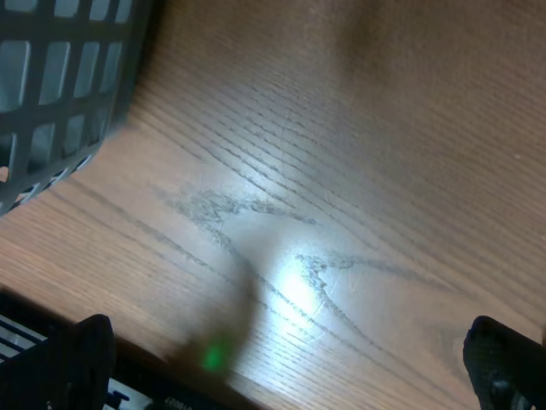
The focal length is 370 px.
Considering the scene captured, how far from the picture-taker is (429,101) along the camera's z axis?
218mm

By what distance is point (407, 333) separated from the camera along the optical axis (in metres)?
0.276

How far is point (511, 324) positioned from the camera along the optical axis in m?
0.256

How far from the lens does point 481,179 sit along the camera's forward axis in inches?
8.92

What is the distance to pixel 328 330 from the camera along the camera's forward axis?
0.290 m

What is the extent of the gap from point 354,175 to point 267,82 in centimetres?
8.2

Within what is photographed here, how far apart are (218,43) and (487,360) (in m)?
0.218

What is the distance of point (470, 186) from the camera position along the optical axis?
9.05 inches

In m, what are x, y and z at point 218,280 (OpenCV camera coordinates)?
(-0.042, 0.060, 0.294)

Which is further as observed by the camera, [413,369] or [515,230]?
[413,369]

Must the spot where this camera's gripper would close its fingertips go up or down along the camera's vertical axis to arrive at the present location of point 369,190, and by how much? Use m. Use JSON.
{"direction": "up", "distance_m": 0.043}

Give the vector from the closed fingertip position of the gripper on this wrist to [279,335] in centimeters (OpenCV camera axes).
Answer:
(0.3, 7.3, 20.6)

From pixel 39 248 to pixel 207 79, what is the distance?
0.212 meters

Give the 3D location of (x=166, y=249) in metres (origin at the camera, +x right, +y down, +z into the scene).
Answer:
(-0.083, 0.035, 0.294)

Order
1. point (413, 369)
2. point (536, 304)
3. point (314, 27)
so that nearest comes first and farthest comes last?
point (314, 27)
point (536, 304)
point (413, 369)

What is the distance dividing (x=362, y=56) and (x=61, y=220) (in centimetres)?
26.1

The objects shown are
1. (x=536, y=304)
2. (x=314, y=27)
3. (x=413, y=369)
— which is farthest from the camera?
(x=413, y=369)

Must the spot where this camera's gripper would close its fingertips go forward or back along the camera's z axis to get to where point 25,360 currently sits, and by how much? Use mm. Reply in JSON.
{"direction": "back", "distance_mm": 24}

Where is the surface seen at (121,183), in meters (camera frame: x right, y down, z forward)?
(-0.114, -0.016, 0.281)

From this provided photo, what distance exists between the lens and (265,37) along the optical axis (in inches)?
8.83

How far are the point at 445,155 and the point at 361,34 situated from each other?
0.294ft

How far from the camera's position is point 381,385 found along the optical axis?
29.8 centimetres

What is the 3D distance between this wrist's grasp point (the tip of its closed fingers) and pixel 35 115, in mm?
135

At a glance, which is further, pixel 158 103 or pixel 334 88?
pixel 158 103

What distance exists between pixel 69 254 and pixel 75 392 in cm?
26.3

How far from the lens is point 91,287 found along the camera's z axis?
0.324 metres
